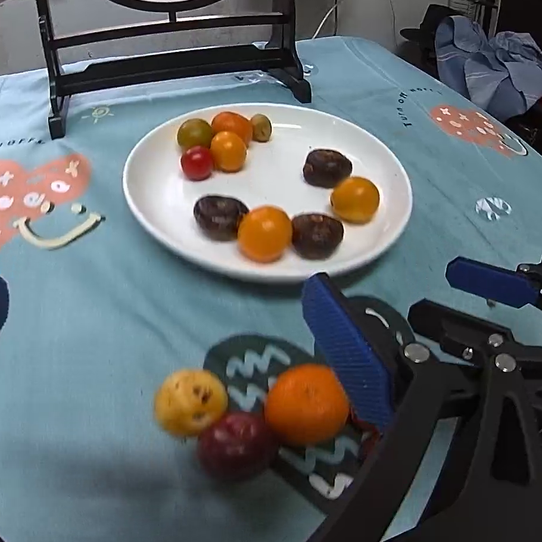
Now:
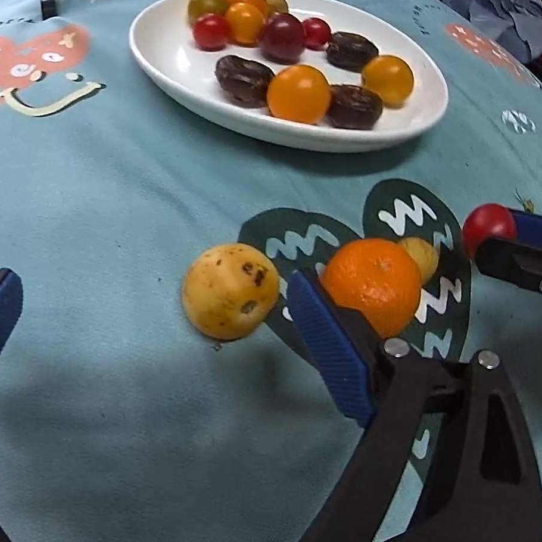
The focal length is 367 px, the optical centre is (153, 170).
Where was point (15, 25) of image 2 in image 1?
[26, 147]
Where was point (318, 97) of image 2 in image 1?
[279, 236]
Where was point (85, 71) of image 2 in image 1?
[88, 202]
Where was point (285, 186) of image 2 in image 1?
[249, 314]
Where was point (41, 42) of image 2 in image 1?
[50, 170]
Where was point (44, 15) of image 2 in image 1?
[52, 135]
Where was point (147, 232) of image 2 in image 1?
[133, 355]
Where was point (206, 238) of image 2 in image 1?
[179, 360]
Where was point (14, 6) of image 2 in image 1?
[25, 121]
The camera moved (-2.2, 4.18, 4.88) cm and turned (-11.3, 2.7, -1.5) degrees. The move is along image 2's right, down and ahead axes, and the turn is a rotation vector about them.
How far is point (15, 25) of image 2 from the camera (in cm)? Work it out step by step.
In image 1: (26, 147)
Lens distortion: too large to triangulate
Depth: about 35.2 cm
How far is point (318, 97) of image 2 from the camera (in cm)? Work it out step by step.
In image 1: (279, 236)
Lens distortion: too large to triangulate
Depth: about 19.5 cm
